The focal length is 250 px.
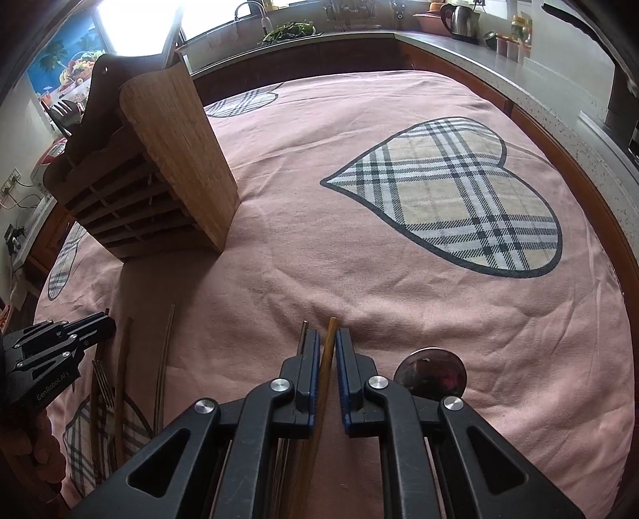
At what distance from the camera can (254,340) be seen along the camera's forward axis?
0.428ft

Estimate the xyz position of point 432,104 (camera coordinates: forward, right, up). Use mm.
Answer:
(247, 143, 226)

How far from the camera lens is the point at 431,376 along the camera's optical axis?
93 millimetres

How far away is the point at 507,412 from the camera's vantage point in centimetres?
8.2

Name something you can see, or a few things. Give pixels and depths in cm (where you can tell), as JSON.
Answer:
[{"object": "kettle", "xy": [459, 22]}, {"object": "metal spoon", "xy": [430, 373], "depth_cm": 9.4}, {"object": "dark chopstick", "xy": [303, 335]}, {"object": "pink cloth", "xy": [359, 248], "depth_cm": 15.2}, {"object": "kitchen counter", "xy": [519, 76]}]

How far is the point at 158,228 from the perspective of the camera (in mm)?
150

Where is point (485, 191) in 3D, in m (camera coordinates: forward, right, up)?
(0.153, 0.125, 0.064)

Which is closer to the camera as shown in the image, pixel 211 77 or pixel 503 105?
pixel 503 105

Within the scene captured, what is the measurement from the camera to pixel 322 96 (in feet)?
1.01

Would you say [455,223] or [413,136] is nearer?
[455,223]

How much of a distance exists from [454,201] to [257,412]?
0.572 ft

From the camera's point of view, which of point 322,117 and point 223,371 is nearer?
point 223,371

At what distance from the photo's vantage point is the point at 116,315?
0.522ft

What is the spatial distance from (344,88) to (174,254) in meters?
0.35

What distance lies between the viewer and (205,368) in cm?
12.5

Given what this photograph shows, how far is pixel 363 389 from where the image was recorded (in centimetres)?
7.4

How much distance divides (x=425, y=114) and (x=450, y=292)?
0.778ft
